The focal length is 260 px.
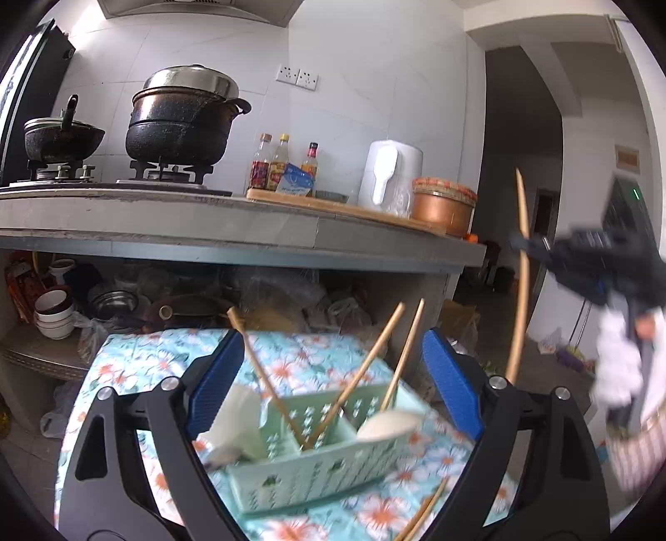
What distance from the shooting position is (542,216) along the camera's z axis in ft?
11.585

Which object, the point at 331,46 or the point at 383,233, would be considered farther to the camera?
the point at 331,46

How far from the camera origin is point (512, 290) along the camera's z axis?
3.773m

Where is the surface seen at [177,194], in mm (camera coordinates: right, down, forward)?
(-238, -105, 323)

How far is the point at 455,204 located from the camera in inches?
25.46

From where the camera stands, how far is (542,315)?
192.5 cm

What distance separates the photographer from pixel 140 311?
53.9 cm

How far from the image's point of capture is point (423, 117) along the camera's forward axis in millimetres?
1162

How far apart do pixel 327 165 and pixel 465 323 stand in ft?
3.537

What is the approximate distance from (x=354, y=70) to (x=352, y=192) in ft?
1.964

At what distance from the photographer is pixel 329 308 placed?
2.725 feet

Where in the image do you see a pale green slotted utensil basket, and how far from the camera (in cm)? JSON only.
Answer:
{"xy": [316, 466], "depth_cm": 15.7}

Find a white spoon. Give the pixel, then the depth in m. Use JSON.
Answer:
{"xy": [391, 420], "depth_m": 0.162}

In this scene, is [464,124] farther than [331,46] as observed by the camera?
Yes

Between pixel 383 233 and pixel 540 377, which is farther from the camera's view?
pixel 540 377

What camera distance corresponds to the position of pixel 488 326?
2.201 meters

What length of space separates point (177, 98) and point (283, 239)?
0.383 metres

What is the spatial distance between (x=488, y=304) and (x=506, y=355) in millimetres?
1532

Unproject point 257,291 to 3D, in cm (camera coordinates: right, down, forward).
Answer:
(-20.0, 7.1, 64.1)
